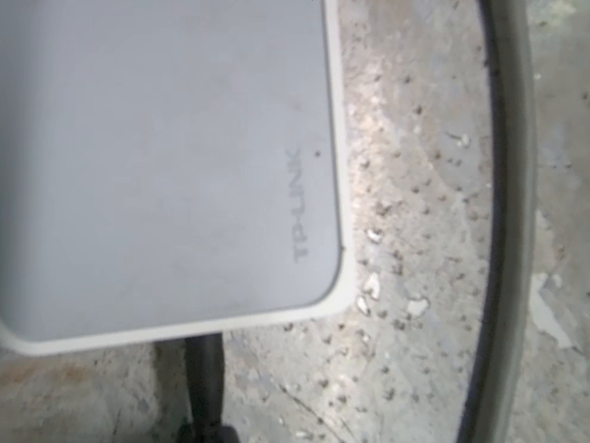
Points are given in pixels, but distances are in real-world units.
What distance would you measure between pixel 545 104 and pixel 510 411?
0.245ft

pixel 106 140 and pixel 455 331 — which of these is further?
pixel 455 331

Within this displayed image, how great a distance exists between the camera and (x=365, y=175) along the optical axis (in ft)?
0.35

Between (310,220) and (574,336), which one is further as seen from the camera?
(574,336)

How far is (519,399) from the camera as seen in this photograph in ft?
0.40

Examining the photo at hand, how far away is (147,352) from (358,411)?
0.06 metres

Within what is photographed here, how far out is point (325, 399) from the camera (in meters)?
0.10

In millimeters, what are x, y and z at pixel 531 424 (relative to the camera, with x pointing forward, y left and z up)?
(125, -60, -50)

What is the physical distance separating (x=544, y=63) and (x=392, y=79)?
0.04 meters

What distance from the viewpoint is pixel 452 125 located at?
0.367 ft

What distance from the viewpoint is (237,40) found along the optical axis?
83 millimetres

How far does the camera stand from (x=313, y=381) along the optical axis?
10.4cm

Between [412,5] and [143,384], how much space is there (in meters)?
0.11

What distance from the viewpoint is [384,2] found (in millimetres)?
104

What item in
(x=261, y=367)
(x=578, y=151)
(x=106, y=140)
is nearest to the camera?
(x=106, y=140)

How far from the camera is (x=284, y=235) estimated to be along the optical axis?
8.4 centimetres

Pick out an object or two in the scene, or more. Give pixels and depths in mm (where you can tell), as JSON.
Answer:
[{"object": "switch", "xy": [133, 92]}, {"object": "thin black plug", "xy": [201, 370], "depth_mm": 89}]

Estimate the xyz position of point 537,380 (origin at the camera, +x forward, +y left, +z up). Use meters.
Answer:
(0.124, -0.061, -0.039)
